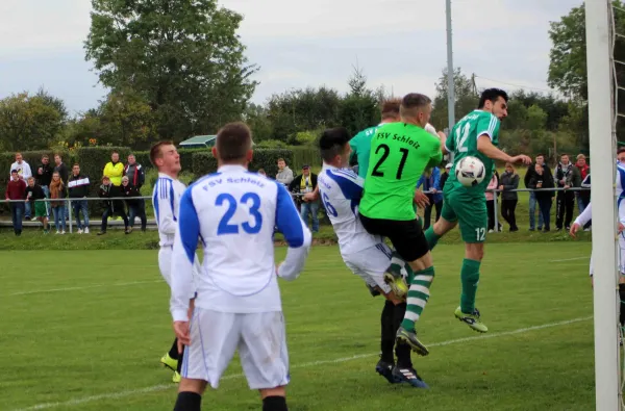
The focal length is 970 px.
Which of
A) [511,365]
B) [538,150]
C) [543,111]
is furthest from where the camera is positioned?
[543,111]

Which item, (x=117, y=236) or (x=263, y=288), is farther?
(x=117, y=236)

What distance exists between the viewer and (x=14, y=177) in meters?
29.4

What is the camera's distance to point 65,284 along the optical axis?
57.3 feet

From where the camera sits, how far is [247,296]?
497 centimetres

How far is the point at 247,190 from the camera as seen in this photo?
503 cm

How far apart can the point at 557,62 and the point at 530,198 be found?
77.9 feet

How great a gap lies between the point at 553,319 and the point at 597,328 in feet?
17.3

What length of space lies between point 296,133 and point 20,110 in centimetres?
1586

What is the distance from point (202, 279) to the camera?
16.6ft

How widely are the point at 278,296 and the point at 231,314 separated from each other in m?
0.32

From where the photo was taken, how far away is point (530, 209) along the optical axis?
25.0m

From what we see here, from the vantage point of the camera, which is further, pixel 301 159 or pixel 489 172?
pixel 301 159

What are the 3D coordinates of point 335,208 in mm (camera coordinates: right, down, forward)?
(191, 25, 7914)

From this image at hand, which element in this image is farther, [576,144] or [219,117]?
[219,117]

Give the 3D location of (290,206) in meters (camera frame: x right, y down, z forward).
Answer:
(-0.12, 0.01, 5.14)

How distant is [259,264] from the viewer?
5.05 meters

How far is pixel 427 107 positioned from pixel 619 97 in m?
1.86

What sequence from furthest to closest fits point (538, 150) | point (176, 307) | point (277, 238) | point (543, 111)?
point (543, 111)
point (538, 150)
point (277, 238)
point (176, 307)

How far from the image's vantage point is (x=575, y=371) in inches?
308

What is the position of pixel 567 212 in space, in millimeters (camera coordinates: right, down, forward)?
(6351, 182, 24234)

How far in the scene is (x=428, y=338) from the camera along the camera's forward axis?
995cm

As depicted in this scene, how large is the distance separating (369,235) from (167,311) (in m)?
5.75
